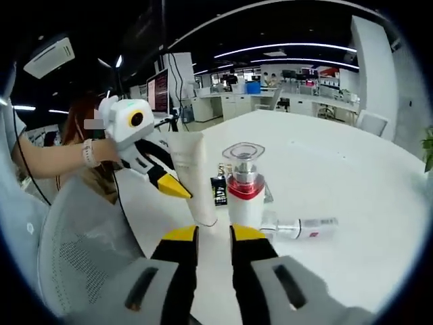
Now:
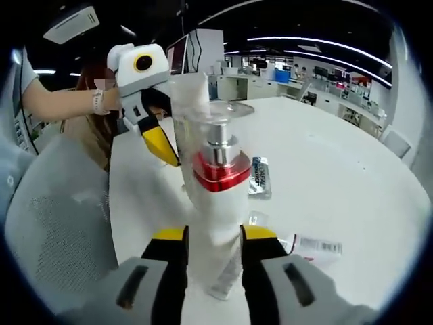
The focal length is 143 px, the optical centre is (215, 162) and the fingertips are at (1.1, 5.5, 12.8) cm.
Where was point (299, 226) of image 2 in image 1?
[300, 212]
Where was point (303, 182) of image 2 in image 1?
[295, 182]
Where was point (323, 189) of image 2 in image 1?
[311, 182]
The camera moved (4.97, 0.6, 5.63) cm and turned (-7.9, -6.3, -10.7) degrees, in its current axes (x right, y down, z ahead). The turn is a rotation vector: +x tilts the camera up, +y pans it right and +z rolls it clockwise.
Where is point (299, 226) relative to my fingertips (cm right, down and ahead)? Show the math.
In image 1: (300, 212)
Lens distortion: too large to triangulate
Depth by eye ≈ 17.4 cm
Right of the camera ≈ 12.8 cm
Down from the camera ≈ 9.7 cm
Offset = (right, down, depth) − fingertips = (12.8, 9.7, 17.4) − (1.1, 5.5, 12.8) = (11.7, 4.2, 4.6) cm
Between the fingers? no
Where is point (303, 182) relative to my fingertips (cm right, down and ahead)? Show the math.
In image 1: (295, 182)
Lens distortion: too large to triangulate
Depth by eye ≈ 24.5 cm
Right of the camera ≈ 17.7 cm
Down from the camera ≈ 4.0 cm
Offset = (right, down, depth) − fingertips = (17.7, 4.0, 24.5) − (1.1, 5.5, 12.8) = (16.6, -1.5, 11.7) cm
Between the fingers? no
